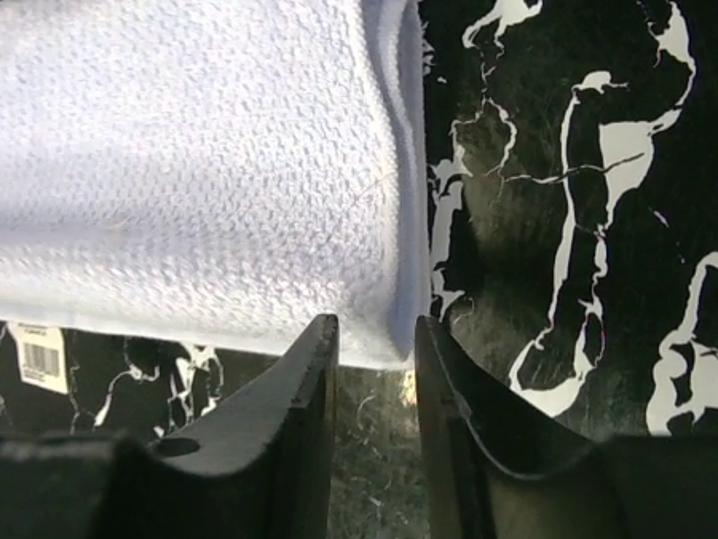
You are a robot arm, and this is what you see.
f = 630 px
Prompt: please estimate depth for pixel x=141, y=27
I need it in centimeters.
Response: 18.7 centimetres

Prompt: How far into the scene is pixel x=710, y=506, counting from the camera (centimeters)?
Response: 3.2 centimetres

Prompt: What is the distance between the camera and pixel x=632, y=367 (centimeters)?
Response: 16.5 centimetres

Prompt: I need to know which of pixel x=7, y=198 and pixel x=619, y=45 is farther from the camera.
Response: pixel x=7, y=198

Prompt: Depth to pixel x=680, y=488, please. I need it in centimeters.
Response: 3.2 centimetres

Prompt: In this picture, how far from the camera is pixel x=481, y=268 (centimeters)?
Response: 17.9 centimetres

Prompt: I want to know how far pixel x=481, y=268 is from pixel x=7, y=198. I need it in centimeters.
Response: 18.0 centimetres

